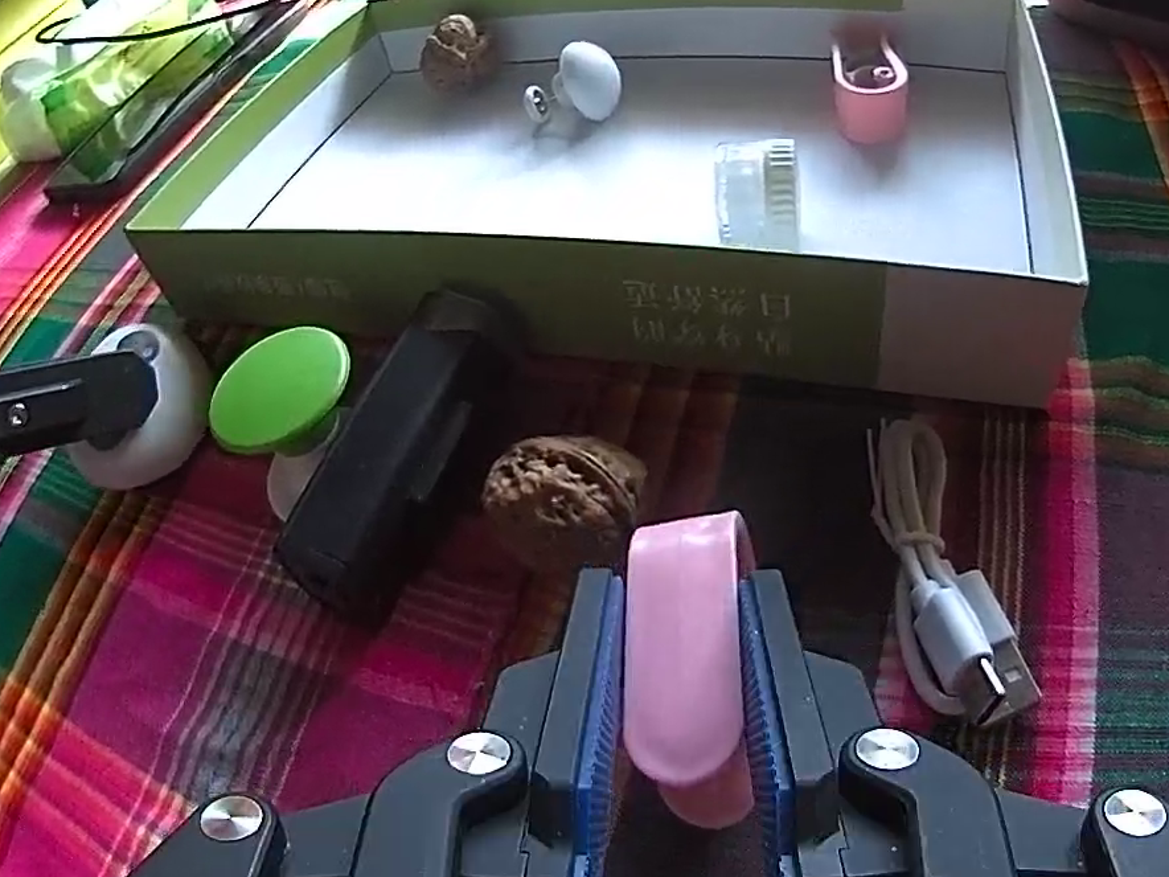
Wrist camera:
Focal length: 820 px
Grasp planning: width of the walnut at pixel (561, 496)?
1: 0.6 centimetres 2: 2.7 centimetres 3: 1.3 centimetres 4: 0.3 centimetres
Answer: 2: 2.7 centimetres
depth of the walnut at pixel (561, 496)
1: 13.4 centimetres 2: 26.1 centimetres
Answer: 1: 13.4 centimetres
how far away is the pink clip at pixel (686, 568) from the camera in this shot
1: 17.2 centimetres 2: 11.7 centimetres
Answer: 2: 11.7 centimetres
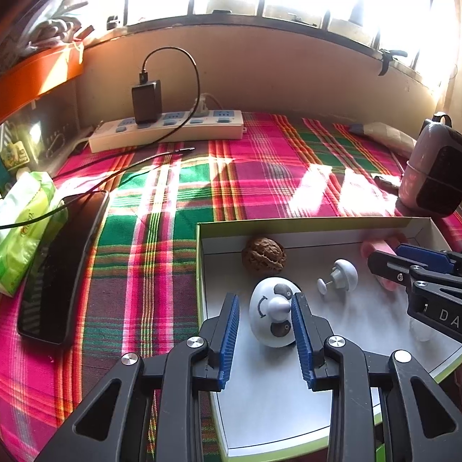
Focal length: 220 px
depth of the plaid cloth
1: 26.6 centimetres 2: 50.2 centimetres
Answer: 1: 26.6 centimetres
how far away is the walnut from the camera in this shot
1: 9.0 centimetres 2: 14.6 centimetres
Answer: 2: 14.6 centimetres
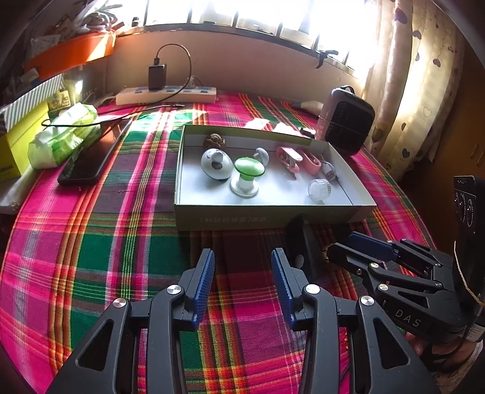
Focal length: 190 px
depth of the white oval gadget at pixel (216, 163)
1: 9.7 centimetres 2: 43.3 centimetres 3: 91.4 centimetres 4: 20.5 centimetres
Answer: 4: 20.5 centimetres
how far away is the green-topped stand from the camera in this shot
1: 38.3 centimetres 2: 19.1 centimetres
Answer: 2: 19.1 centimetres
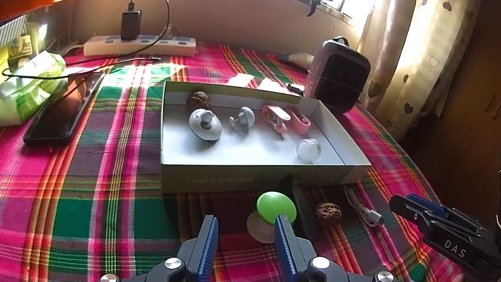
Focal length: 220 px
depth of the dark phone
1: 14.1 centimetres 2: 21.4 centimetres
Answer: 2: 21.4 centimetres
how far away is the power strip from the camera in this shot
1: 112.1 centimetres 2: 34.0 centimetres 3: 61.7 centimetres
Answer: 2: 34.0 centimetres
